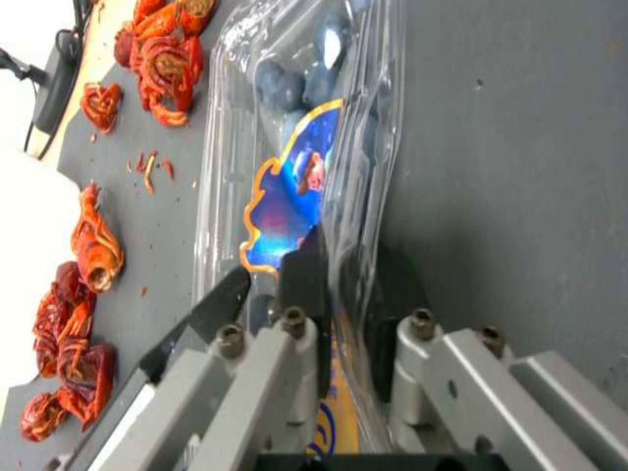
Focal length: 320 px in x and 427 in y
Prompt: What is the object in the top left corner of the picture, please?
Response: It is a black device with a dark cable, though I can't tell exactly what it is.

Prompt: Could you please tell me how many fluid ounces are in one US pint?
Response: There are 16 US fluid ounces in one US pint.

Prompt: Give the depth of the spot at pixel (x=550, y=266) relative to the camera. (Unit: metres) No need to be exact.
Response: 0.09

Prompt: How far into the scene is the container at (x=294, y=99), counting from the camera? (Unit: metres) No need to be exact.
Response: 0.15

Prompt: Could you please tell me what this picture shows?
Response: A robot gripper is closed around a clear plastic package on a dark grey surface, with several dried-looking red-orange pieces nearby.

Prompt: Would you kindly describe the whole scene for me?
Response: A metallic gripper with black fingertips reaches in from the bottom and holds a transparent plastic package that has a blue and orange label and round, dark blue items inside. The package is over a dark grey surface, and shrivelled red-orange pieces are scattered along the left side. A black object and a cable can be seen in the top left corner.

